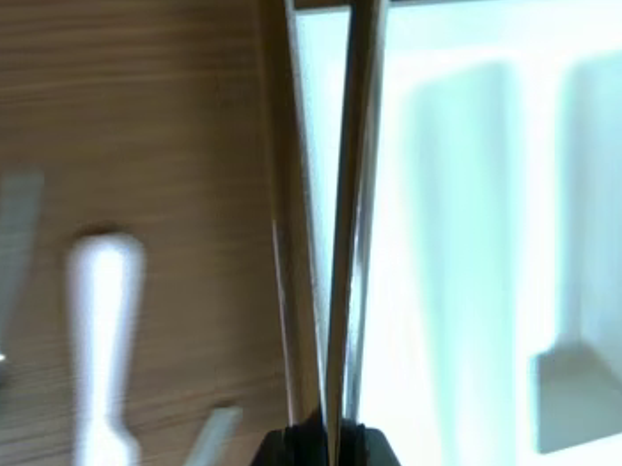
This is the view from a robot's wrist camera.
**Question:** From the camera, how far is the spot at pixel <73, 45>? Measure in cm. No need to be exact. Format: JSON
**Answer:** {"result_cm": 25}

**Question:** Give me the depth of the spot at pixel <433, 225>. Measure in cm. No need to be exact. Format: JSON
**Answer:** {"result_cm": 29}

**Question:** Looking at this photo, what's the depth of the spot at pixel <25, 78>? Measure in cm. No need to be exact. Format: JSON
**Answer:** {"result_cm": 24}

**Question:** What's the range from the camera to the spot at pixel <438, 367>? Measure in cm. No need to be exact. Format: JSON
**Answer:** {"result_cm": 31}

**Question:** If you measured straight from the spot at pixel <73, 45> to the spot at pixel <438, 367> with a ruler, what would you get? Measure in cm. No need to be exact. Format: JSON
**Answer:** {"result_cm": 24}

**Question:** Range to the spot at pixel <126, 55>? Measure in cm. No need to be exact. Format: JSON
**Answer:** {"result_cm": 25}

